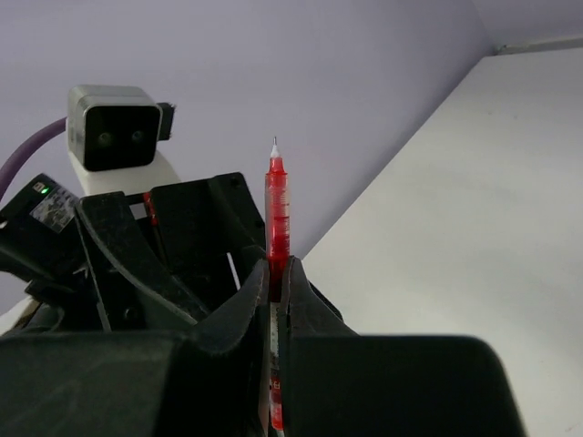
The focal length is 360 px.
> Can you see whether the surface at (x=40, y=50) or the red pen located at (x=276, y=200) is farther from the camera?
surface at (x=40, y=50)
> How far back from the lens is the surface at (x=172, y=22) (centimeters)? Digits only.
53.7
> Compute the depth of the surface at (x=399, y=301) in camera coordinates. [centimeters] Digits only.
47.4
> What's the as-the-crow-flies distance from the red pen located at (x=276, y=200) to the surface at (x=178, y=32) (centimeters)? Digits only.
52.1
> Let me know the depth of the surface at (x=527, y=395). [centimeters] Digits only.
31.3
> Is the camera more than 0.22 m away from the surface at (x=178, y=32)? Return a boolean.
true
